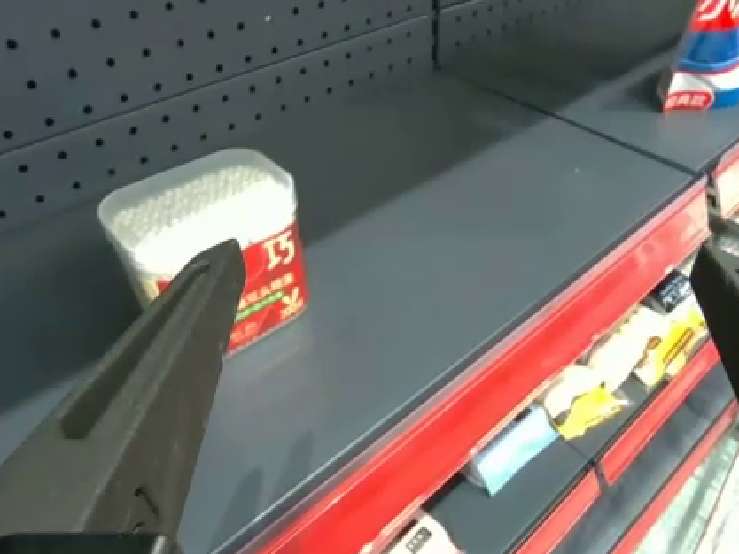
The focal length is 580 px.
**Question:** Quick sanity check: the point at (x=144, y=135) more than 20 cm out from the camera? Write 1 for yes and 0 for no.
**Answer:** 1

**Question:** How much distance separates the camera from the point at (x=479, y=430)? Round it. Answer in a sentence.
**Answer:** I'd estimate 32 cm.

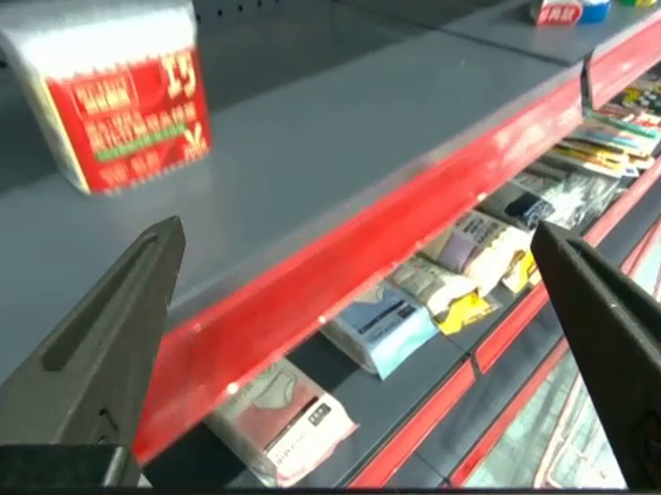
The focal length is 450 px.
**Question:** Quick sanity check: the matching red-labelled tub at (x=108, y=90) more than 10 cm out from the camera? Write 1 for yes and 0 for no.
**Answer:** 1

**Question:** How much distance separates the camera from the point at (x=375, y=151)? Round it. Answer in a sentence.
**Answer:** I'd estimate 28 cm.

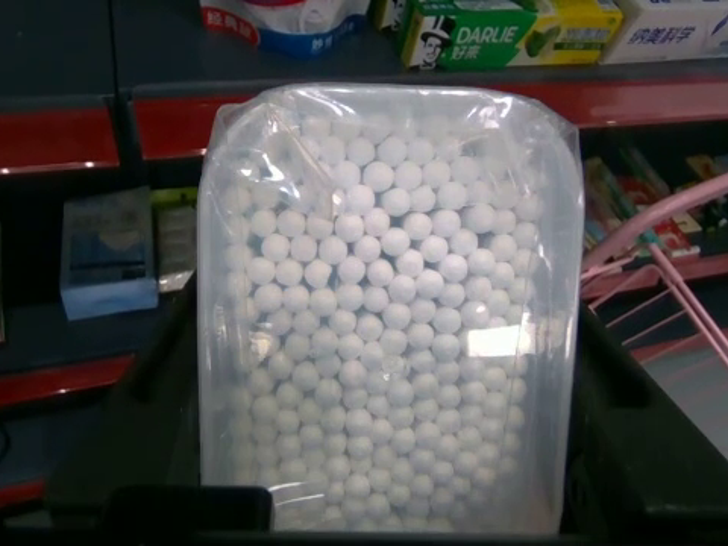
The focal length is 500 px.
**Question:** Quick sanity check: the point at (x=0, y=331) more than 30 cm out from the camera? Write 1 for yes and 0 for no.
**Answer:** 1

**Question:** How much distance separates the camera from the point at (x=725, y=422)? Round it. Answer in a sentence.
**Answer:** I'd estimate 141 cm.

